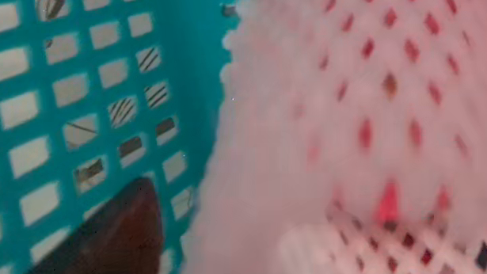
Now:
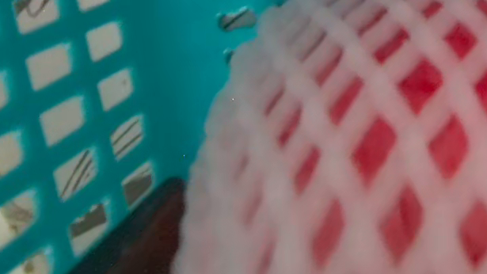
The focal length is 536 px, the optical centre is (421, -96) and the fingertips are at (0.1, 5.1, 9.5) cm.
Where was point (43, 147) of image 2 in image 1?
[101, 87]
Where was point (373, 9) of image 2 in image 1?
out of view
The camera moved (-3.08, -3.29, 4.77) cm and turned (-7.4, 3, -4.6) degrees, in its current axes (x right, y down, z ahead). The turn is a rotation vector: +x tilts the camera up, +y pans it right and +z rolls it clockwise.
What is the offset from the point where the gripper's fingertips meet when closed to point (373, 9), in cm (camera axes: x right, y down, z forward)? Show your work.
Match in image 1: out of view, so can't triangulate
Depth ≈ 8.9 cm
Right of the camera = (x − centre x) × depth / focal length = (373 − 421) × 8.9 / 536 = -0.8 cm
Down from the camera = (y − centre y) × depth / focal length = (9 − (-96)) × 8.9 / 536 = 1.7 cm
Offset = (right, down, depth) − fingertips = (-0.8, 1.7, 8.9) − (0.1, 5.1, 9.5) = (-0.9, -3.4, -0.6) cm
If I closed now, would that point be between the fingertips? no
